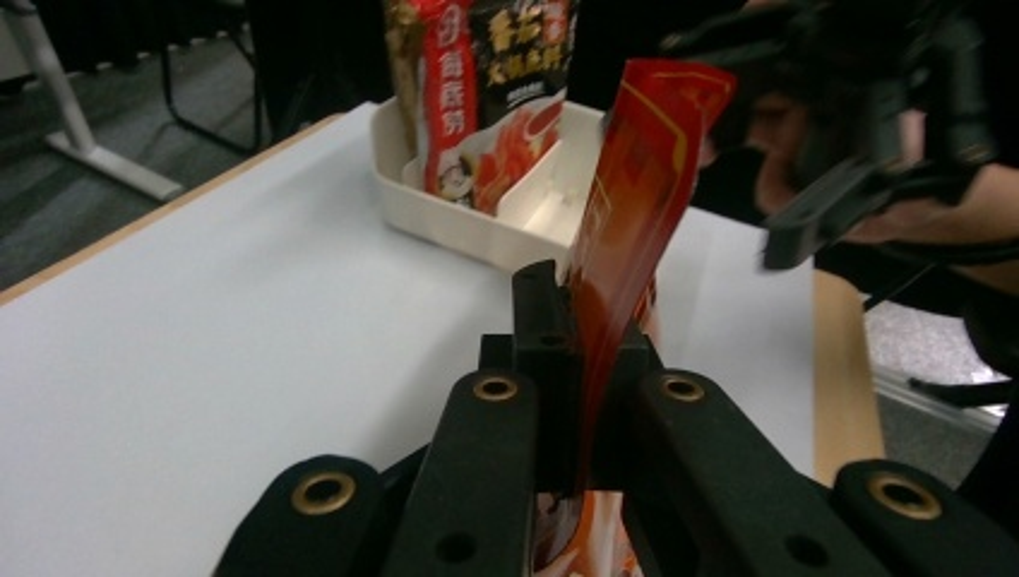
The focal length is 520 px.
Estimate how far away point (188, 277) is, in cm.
36.5
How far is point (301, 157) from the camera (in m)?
0.500
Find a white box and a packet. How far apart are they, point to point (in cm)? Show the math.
White box: pixel (515, 239), depth: about 37.6 cm
Packet: pixel (479, 54), depth: about 35.3 cm
Gap in the image plane: about 12.6 cm
Depth gap = 37.6 - 35.3 = 2.3 cm
Straight-line distance = sqrt(gap in the image plane^2 + depth gap^2) = sqrt(12.6^2 + 2.3^2) = 12.8 cm
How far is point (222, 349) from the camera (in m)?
0.324
